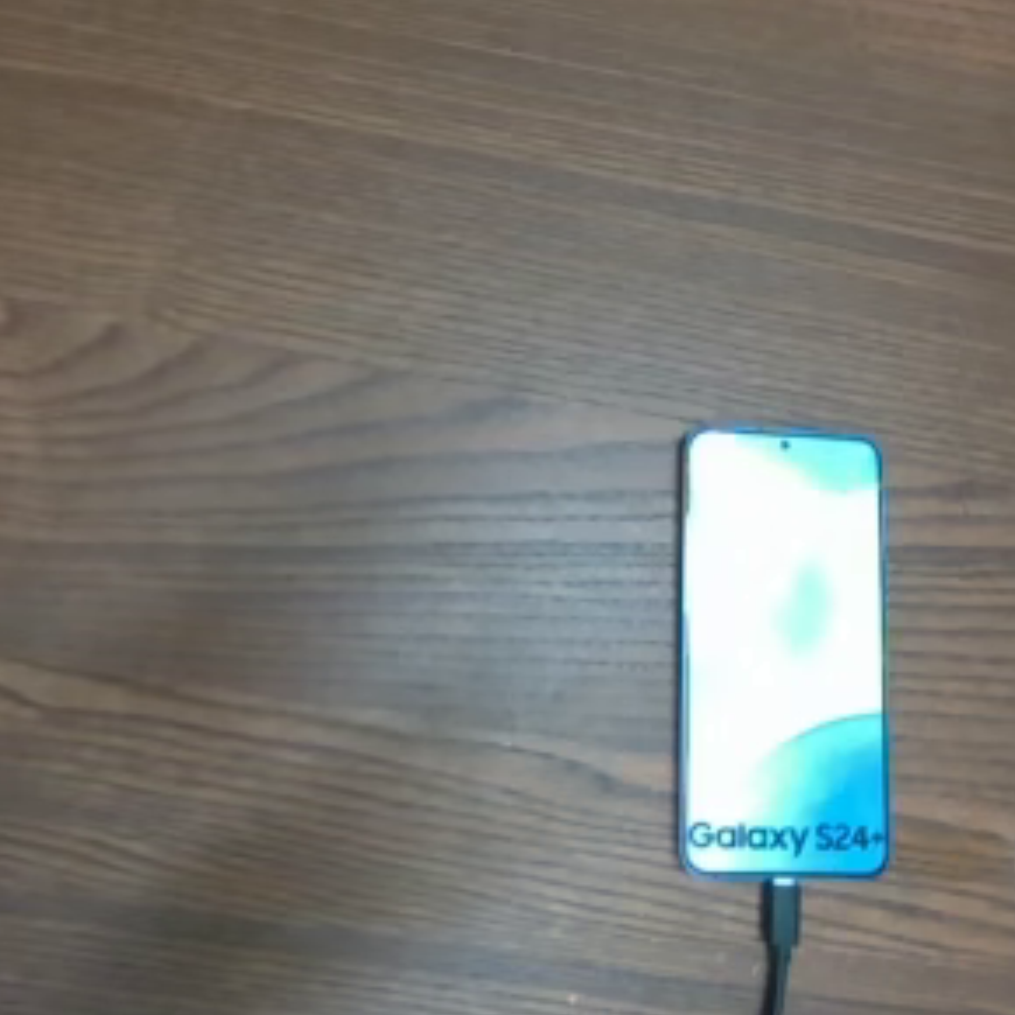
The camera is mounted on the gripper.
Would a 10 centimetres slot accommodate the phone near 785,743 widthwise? yes
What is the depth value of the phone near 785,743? roughly 39.9 centimetres
